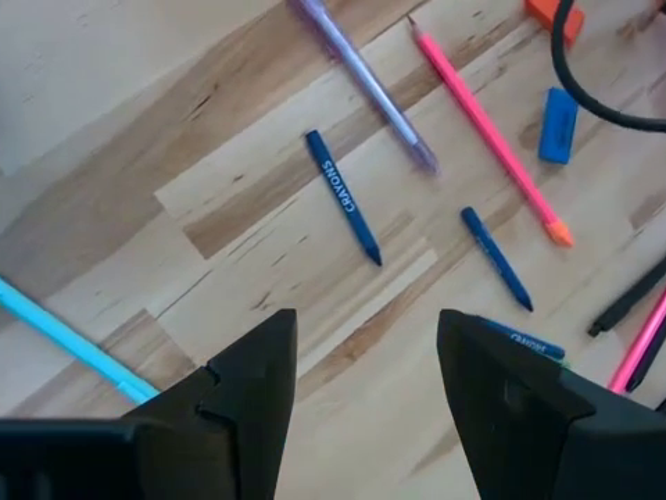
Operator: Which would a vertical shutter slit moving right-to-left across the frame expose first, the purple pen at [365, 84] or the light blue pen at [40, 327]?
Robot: the purple pen
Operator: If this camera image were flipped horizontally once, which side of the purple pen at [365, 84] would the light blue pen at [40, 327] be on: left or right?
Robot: right
